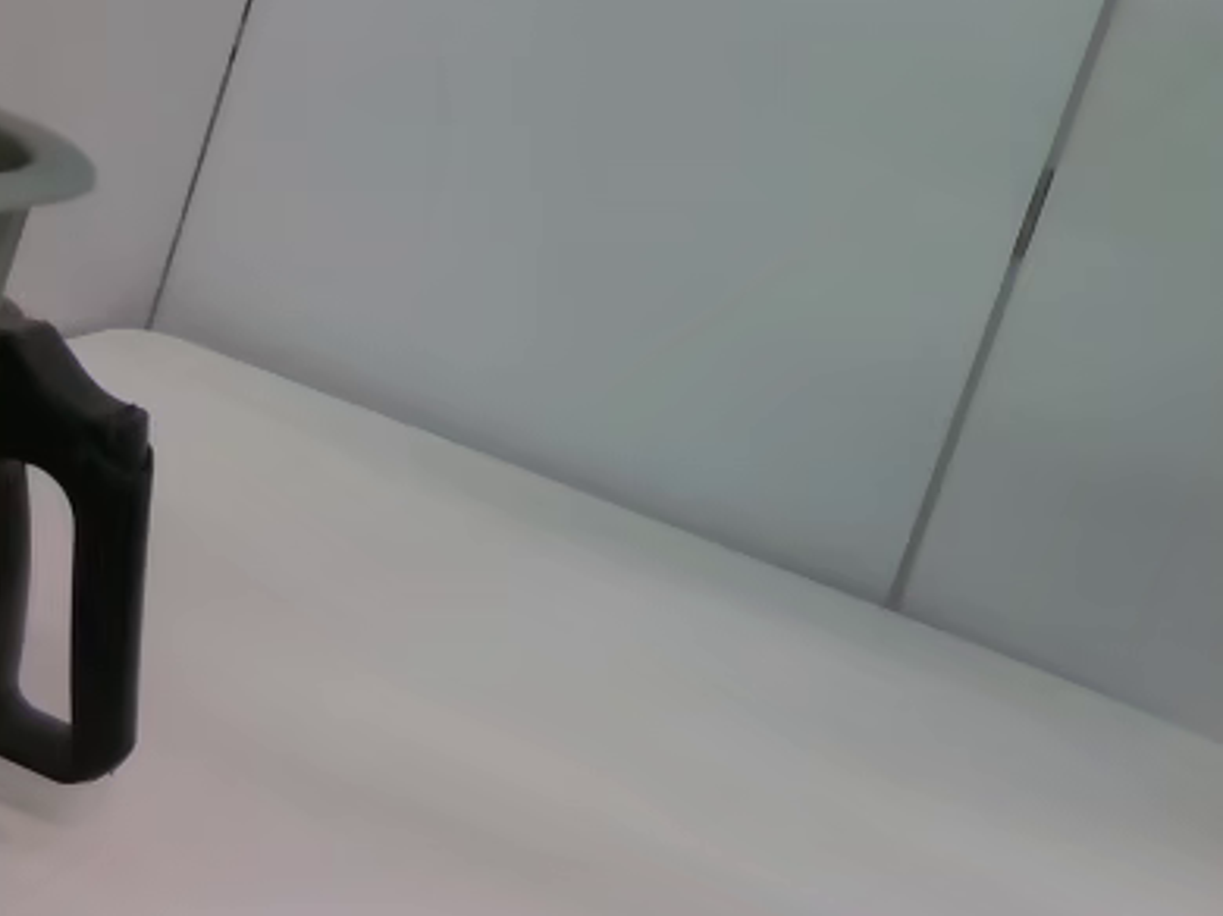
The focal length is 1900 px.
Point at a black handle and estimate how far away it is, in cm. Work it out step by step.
Pixel: (39, 412)
Edge pixels: (58, 334), (58, 782)
Span in the image = 782 - 334 = 448 px
True span ≈ 11.0 cm
Depth = focal length × true span / span in the image = 1900 × 11.0 / 448 = 46.7 cm
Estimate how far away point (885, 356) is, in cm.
89.7
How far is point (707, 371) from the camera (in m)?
0.91
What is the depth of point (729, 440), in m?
0.91
